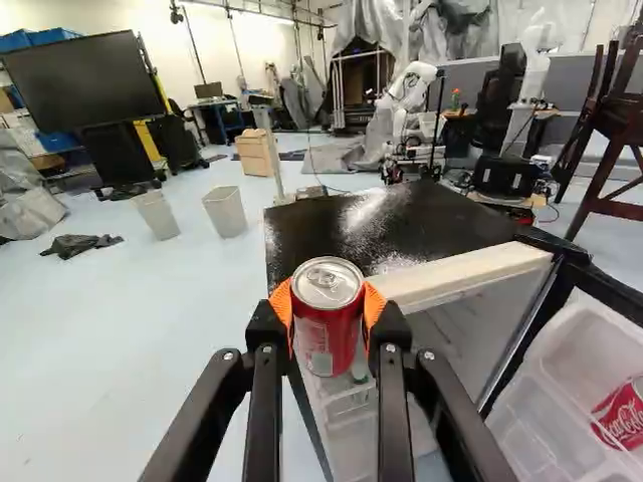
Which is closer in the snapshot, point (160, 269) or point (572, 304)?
point (572, 304)

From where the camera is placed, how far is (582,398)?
0.346 meters

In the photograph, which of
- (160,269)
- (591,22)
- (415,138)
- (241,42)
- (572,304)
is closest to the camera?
(572,304)

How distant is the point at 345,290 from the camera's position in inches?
6.99

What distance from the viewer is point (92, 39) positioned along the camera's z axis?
7.938 feet

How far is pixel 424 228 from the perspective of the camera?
45.8cm

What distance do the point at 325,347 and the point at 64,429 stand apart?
1479 mm

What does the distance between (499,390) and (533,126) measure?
8.399 feet

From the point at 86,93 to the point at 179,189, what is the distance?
4.536 ft

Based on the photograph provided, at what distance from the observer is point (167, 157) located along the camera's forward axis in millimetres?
4201

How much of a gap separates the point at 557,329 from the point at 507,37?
4659 millimetres

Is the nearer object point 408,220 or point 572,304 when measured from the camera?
point 572,304

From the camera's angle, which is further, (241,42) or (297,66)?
(297,66)

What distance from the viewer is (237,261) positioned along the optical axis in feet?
6.071

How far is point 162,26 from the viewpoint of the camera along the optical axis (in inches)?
186.24

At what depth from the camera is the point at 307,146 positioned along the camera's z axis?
205.02 inches

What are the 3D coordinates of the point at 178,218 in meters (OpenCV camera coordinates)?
(-1.695, -0.369, 2.637)

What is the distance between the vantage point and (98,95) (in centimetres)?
268.7

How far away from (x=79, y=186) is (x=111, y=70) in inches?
108.97

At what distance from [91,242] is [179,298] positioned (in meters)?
1.509

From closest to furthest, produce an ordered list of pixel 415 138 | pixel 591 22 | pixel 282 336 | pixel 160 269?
pixel 282 336 < pixel 160 269 < pixel 415 138 < pixel 591 22

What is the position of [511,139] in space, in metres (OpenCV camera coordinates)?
(1.226, -0.769, 1.621)

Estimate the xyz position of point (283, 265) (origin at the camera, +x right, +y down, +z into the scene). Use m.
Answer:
(-0.081, 0.023, 0.406)
